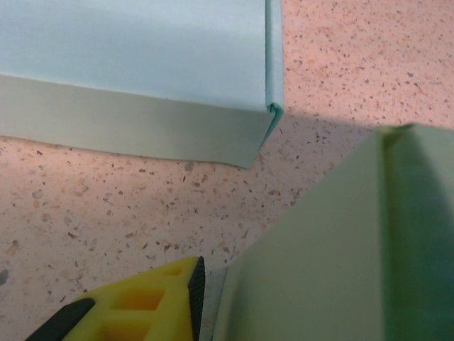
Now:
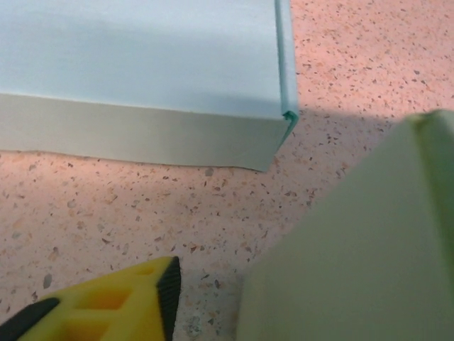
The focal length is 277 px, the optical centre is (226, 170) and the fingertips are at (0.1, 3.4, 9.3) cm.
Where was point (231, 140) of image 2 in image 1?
[212, 132]
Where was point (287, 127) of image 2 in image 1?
[271, 121]
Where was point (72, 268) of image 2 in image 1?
[32, 264]
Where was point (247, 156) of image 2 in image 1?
[230, 151]
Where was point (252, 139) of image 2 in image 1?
[234, 132]
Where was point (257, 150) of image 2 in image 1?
[239, 145]
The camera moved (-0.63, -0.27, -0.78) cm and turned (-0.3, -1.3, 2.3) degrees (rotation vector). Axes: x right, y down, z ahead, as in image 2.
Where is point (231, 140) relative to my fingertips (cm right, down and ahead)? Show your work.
In image 1: (212, 132)
Lens distortion: small
With the camera's turn undone = (212, 132) rotated by (0.3, 1.3, -2.3) degrees = (217, 131)
Parallax in x = 217 - 231 = -14 px
Pixels from centre = 217 - 226 = -9 px
Depth = (focal length × move right - pixels from centre × move ahead) / parallax = (277 × (-0.63) - (-9) × (-0.78)) / (-14) = (-174.51 - 7.02) / (-14) = -181.53 / (-14) = 13.0 cm
Right of the camera = (x - centre x) × depth / focal length = (231 - 226) × 13.0 / 277 = 0.2 cm
Down from the camera = (y - centre y) × depth / focal length = (140 - 170) × 13.0 / 277 = -1.4 cm
From the fingertips = (right, down, depth) - fingertips = (0.2, -1.4, 13.0) - (0.1, 3.4, 9.3) = (0.1, -4.8, 3.7) cm
Between the fingers? no
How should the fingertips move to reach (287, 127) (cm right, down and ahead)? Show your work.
In image 1: (271, 121)
Lens distortion: small
With the camera's turn undone = (271, 121) rotated by (0.3, 1.3, -2.3) degrees = (275, 117)
Parallax in x = 275 - 287 = -12 px
Pixels from centre = 275 - 226 = 49 px
Depth = (focal length × move right - pixels from centre × move ahead) / parallax = (277 × (-0.63) - 49 × (-0.78)) / (-12) = (-174.51 - (-38.22)) / (-12) = -136.29 / (-12) = 11.4 cm
Right of the camera = (x - centre x) × depth / focal length = (287 - 226) × 11.4 / 277 = 2.5 cm
Down from the camera = (y - centre y) × depth / focal length = (127 - 170) × 11.4 / 277 = -1.8 cm
From the fingertips = (right, down, depth) - fingertips = (2.5, -1.8, 11.4) - (0.1, 3.4, 9.3) = (2.4, -5.2, 2.1) cm
Between the fingers? no
